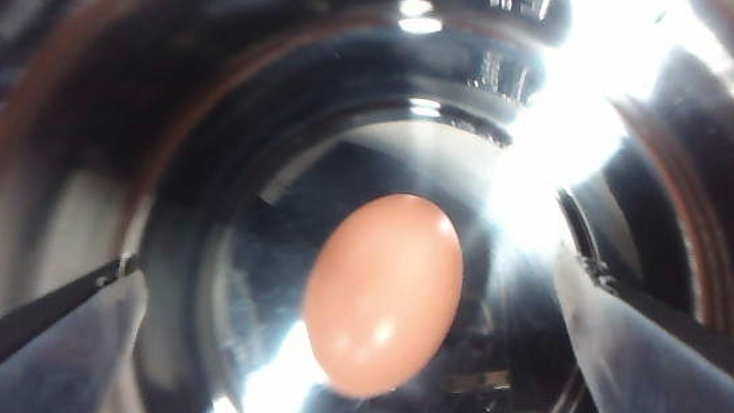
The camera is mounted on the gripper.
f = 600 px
* **delta to the brown egg (gripper frame) (cm; positive means right and up and forward):** 1, -2, 2
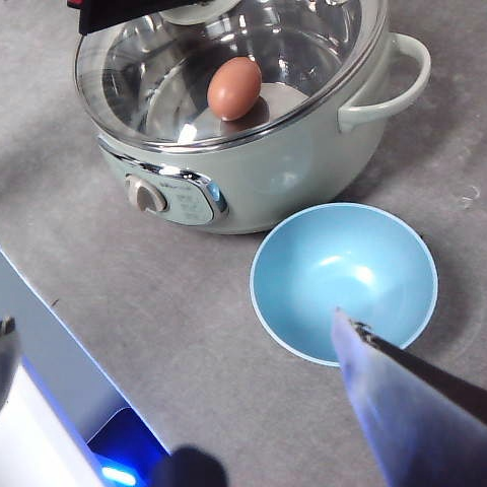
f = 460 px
* **delta to the brown egg (gripper frame) (cm; positive means right and up and forward):** 5, 5, 29
